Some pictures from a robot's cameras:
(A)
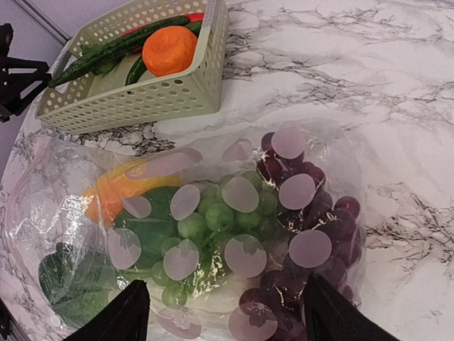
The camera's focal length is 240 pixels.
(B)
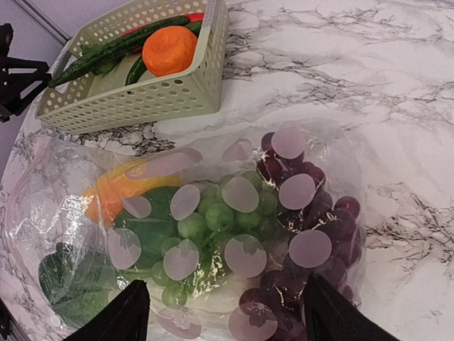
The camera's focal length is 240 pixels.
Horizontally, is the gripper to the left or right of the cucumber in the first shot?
Right.
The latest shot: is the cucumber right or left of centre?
Left.
